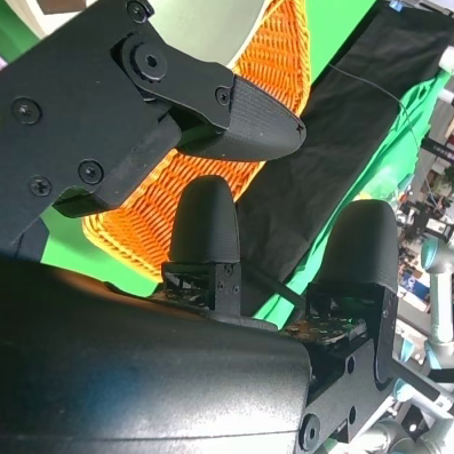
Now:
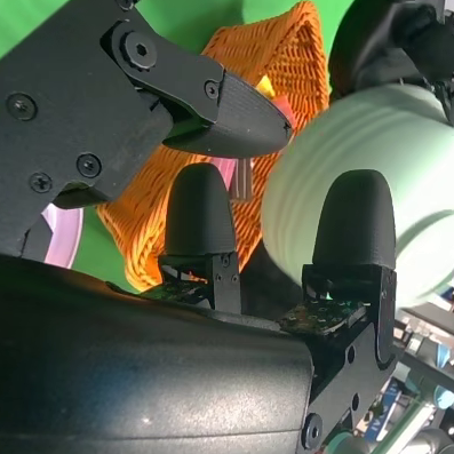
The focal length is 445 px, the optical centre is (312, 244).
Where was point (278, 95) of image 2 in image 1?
[261, 70]
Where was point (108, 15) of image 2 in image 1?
on the gripper
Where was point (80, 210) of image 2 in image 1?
hidden
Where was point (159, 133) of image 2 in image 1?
on the gripper
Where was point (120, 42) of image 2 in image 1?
on the gripper
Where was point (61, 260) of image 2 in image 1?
hidden
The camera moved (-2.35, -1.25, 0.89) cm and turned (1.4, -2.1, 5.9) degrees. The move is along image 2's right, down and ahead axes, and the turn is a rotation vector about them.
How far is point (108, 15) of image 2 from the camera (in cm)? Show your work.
Match in image 1: it moves with the camera, so can't triangulate
Depth by eye ≈ 6.8 cm
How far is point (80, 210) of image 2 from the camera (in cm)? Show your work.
Match in image 1: hidden, so can't triangulate
Depth by eye ≈ 32.1 cm
